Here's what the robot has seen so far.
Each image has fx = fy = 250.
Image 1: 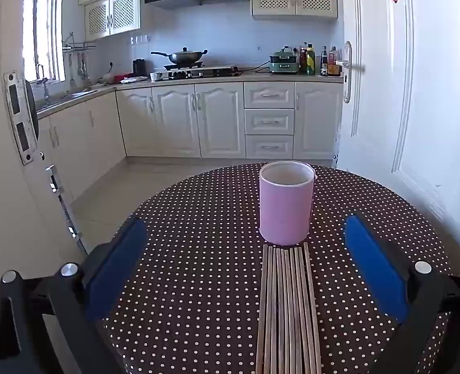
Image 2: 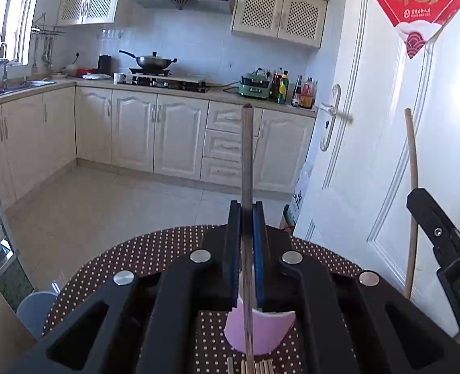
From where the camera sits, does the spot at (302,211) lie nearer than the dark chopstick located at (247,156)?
No
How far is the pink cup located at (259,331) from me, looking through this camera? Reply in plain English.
Somewhere near 0.8 feet.
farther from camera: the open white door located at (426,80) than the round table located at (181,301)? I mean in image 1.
Yes
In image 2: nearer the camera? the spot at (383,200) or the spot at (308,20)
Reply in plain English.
The spot at (383,200) is closest.
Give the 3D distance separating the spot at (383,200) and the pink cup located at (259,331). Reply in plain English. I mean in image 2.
1.6 feet
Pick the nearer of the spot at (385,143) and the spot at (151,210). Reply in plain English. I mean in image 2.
Should be the spot at (385,143).
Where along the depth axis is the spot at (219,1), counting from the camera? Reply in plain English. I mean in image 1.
Depth: 5.8 feet.
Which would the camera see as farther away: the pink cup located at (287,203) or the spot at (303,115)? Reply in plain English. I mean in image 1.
The spot at (303,115) is further.
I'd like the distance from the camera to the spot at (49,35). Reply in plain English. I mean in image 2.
5.1 feet from the camera.
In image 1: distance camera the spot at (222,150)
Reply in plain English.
Roughly 6.7 feet from the viewpoint.
